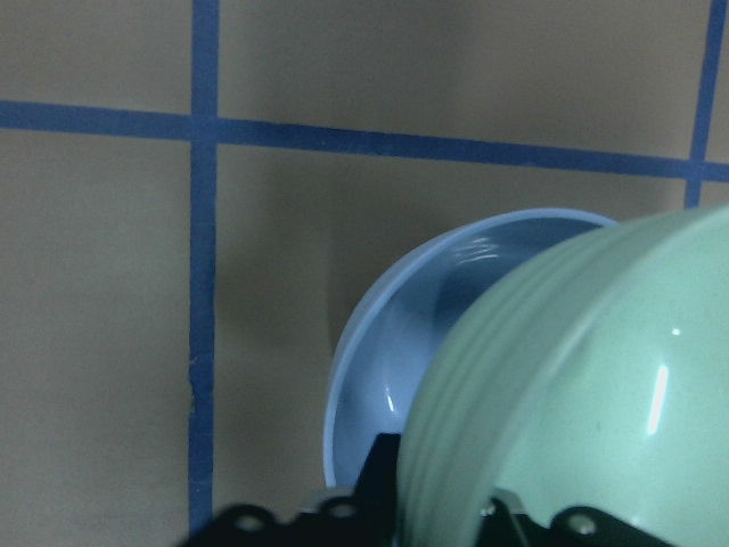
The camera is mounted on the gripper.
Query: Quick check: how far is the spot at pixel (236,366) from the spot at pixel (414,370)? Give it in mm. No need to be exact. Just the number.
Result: 77
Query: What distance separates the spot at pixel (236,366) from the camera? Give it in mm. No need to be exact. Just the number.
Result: 228
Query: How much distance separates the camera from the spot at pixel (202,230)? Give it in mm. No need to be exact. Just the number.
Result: 216
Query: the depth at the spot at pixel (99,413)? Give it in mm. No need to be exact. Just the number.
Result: 218
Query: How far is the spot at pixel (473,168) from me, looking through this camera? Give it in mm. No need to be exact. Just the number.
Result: 240
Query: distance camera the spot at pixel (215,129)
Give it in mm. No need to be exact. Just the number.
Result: 211
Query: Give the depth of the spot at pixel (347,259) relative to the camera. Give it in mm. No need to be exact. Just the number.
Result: 232
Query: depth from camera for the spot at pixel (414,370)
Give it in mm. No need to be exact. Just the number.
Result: 234
